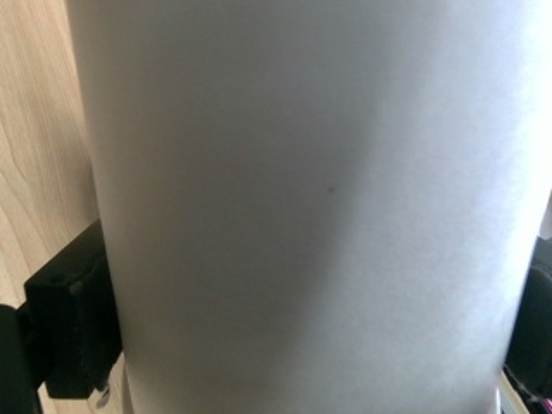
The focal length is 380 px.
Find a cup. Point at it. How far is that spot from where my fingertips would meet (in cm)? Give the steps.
Where the fingertips would meet: at (295, 228), depth ≈ 11.2 cm
Cup: at (316, 214), depth ≈ 4.7 cm
Ahead = object depth - fingertip depth = 4.7 - 11.2 = -6.5 cm
Right of the fingertips ≈ -0.3 cm
Down from the fingertips ≈ -0.6 cm
Straight-line distance = sqrt(ahead^2 + right^2 + down^2) = sqrt((-6.5)^2 + (-0.3)^2 + (-0.6)^2) = 6.5 cm
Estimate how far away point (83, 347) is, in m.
0.07
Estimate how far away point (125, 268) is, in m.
0.06
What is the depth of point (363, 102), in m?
0.04
